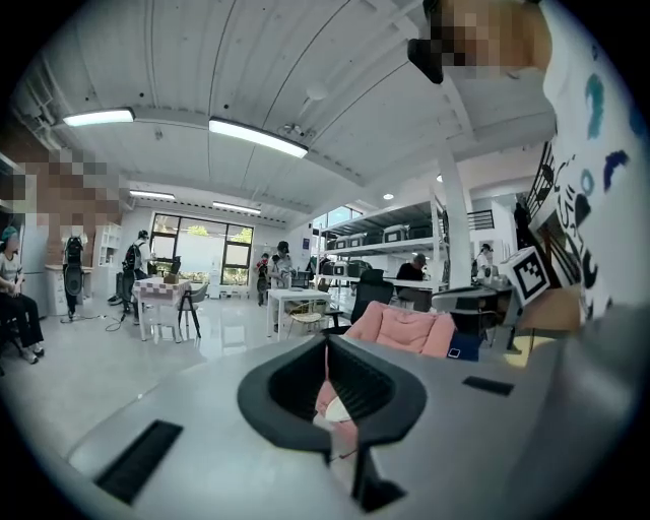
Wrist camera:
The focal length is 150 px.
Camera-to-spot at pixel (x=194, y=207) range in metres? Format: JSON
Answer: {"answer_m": 3.81}
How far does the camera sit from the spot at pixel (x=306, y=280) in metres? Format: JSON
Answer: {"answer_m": 5.88}
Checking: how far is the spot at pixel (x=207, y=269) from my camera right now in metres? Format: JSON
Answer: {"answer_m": 4.11}
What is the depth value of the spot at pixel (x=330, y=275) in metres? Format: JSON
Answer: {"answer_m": 2.60}
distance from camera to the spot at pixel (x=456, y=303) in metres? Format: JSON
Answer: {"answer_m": 0.20}
